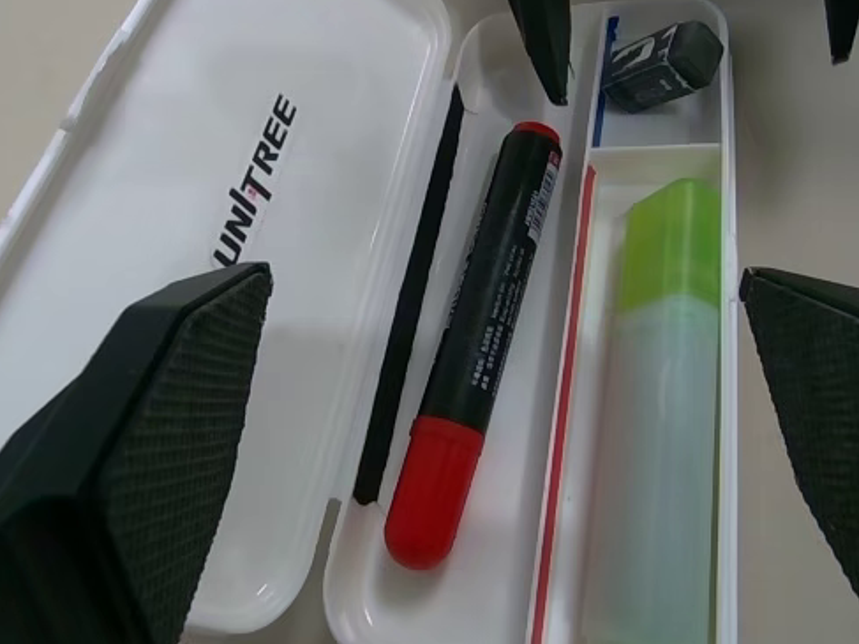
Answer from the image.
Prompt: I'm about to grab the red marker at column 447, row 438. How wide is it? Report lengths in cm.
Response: 1.6

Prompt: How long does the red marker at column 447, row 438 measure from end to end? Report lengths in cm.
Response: 11.1

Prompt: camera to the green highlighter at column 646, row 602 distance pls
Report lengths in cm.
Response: 12.3

